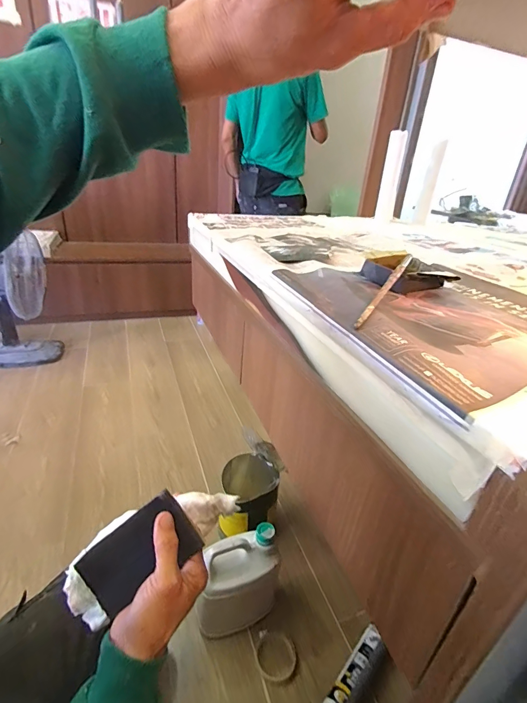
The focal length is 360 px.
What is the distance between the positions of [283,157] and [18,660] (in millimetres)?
1872

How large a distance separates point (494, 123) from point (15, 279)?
2726mm

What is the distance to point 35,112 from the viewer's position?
0.230 meters

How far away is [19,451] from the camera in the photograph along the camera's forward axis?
3.829 feet

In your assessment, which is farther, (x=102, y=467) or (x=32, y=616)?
(x=102, y=467)

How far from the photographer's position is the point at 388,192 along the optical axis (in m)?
0.967

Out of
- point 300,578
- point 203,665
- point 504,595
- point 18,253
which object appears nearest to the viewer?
point 504,595

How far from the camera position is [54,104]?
9.03 inches

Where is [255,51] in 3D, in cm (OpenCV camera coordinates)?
(-0.5, -17.4, 20.9)

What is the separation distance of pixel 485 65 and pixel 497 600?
9.192 feet

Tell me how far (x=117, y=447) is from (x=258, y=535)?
73.5 cm

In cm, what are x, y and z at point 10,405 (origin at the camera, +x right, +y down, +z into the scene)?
(-95.1, 20.1, 135.3)

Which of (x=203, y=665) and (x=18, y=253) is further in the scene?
(x=18, y=253)

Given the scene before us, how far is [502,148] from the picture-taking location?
2.197 meters

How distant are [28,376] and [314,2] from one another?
1722 mm

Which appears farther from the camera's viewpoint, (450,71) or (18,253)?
(450,71)

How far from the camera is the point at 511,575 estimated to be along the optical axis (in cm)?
17.8

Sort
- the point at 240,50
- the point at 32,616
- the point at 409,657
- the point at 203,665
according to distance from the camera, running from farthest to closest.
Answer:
the point at 203,665 > the point at 32,616 > the point at 409,657 > the point at 240,50

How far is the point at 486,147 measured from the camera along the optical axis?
7.251ft

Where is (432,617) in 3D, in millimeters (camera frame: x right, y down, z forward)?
(115, 181, 246)

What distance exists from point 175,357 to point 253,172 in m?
1.006

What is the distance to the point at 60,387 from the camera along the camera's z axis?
4.906 feet

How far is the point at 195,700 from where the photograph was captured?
0.664 metres
